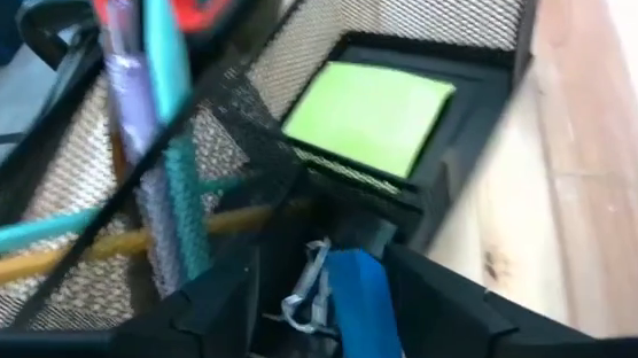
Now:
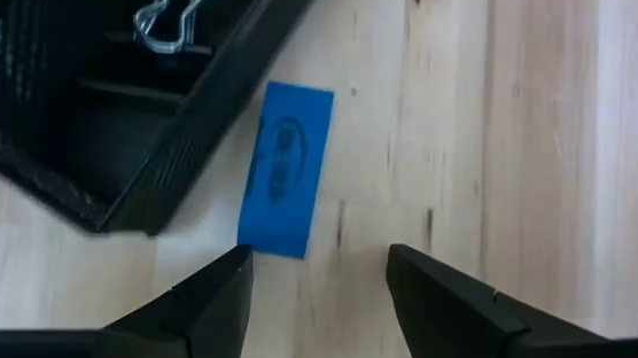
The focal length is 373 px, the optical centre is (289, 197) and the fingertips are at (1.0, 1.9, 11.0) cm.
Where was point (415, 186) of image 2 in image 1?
out of view
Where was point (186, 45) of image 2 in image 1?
[320, 327]
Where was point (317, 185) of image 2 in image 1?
out of view
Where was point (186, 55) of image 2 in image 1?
[321, 335]
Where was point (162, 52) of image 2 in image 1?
[304, 331]
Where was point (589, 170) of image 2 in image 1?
out of view
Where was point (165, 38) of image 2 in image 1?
[304, 321]
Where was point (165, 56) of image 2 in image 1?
[307, 335]
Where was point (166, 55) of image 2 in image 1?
[308, 334]
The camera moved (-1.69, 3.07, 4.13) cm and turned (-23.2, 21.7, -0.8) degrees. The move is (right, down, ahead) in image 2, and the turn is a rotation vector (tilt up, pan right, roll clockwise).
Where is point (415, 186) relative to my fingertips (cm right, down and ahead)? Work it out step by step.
Same point in image 1: out of view, so can't triangulate
Depth ≈ 11.3 cm
Right of the camera = (x − centre x) × depth ÷ focal length = (415 − 289) × 11.3 ÷ 373 = 3.8 cm
Down from the camera = (y − centre y) × depth ÷ focal length = (186 − 197) × 11.3 ÷ 373 = -0.3 cm
Offset = (right, down, depth) − fingertips = (3.8, -0.3, 11.3) − (1.0, 1.9, 11.0) = (2.8, -2.2, 0.3) cm
Between the fingers? no
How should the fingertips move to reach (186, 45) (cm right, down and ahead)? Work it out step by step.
Same point in image 1: (320, 327)
Lens distortion: small
Corrected for the turn = (320, 327) rotated by (23.2, -21.7, 0.8) degrees = (175, 171)
Parallax in y = 171 − 45 = 126 px
Pixels from centre = 171 − 197 = -26 px
Depth = (focal length × move down − pixels from centre × move ahead) ÷ parallax = (373 × 3.07 − (-26) × 4.13) ÷ 126 = (1145.11 − (-107.38)) ÷ 126 = 1252.49 ÷ 126 = 9.9 cm
Right of the camera = (x − centre x) × depth ÷ focal length = (186 − 289) × 9.9 ÷ 373 = -2.7 cm
Down from the camera = (y − centre y) × depth ÷ focal length = (45 − 197) × 9.9 ÷ 373 = -4.0 cm
Offset = (right, down, depth) − fingertips = (-2.7, -4.0, 9.9) − (1.0, 1.9, 11.0) = (-3.7, -5.9, -1.1) cm
Between the fingers? no
